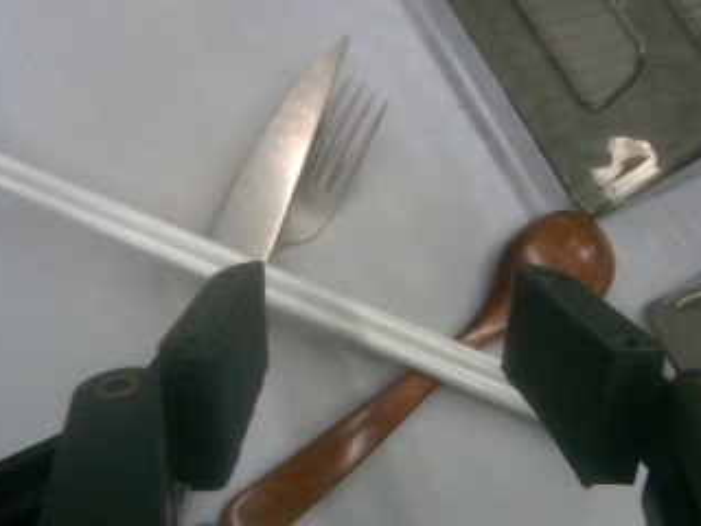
1. please estimate depth for the knife @ 274,165
Measure in cm.
About 16.2 centimeters.
2. please estimate depth for the wooden spoon @ 557,248
Measure in cm.
About 18.1 centimeters.
3. please estimate depth for the fork @ 340,141
Measure in cm.
About 19.0 centimeters.
4. please estimate depth for the spot at pixel 428,399
Measure in cm.
About 16.5 centimeters.
5. please estimate depth for the spot at pixel 585,172
Measure in cm.
About 19.4 centimeters.
6. please estimate depth for the spot at pixel 432,55
Measure in cm.
About 22.0 centimeters.
